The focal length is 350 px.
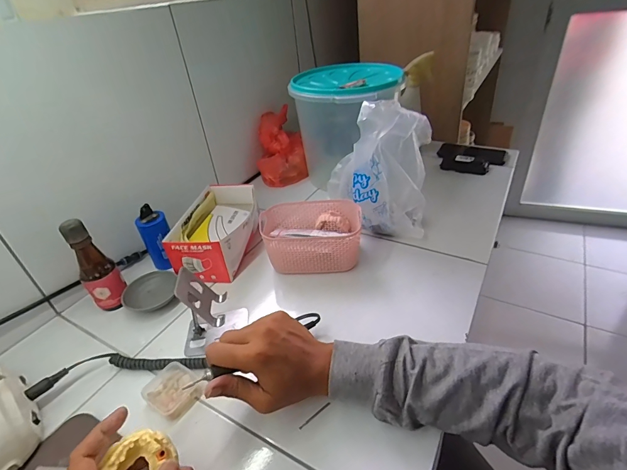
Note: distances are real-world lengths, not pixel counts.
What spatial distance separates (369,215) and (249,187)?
254 millimetres

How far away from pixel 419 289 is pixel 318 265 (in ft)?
0.58

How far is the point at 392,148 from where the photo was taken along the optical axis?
604 mm

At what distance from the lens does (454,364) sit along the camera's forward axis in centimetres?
37.2

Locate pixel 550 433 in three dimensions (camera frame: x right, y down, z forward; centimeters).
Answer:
(21.1, 17.8, 31.5)

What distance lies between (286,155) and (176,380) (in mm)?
582

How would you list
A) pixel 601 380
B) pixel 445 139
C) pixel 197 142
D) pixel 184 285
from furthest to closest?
pixel 445 139, pixel 197 142, pixel 184 285, pixel 601 380

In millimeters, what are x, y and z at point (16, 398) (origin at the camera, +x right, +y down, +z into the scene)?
(-347, 190, 411)

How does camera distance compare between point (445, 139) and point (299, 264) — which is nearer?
point (299, 264)

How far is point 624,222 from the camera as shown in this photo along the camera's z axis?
5.344 feet

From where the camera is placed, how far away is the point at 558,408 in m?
0.32

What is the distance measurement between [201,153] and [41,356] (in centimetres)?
47.9

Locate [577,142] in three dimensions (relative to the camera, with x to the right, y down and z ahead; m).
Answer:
(1.322, -0.462, 1.766)

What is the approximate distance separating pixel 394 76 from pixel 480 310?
5.153ft

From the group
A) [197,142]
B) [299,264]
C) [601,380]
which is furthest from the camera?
[197,142]

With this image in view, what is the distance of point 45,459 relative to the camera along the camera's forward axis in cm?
38.3

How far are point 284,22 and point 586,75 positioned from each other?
1.27 m

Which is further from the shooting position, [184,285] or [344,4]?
[344,4]

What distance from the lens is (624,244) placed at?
5.428 feet

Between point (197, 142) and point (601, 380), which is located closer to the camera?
point (601, 380)

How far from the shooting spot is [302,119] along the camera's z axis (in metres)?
0.80

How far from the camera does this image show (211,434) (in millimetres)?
406

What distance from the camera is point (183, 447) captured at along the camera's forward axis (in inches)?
15.62
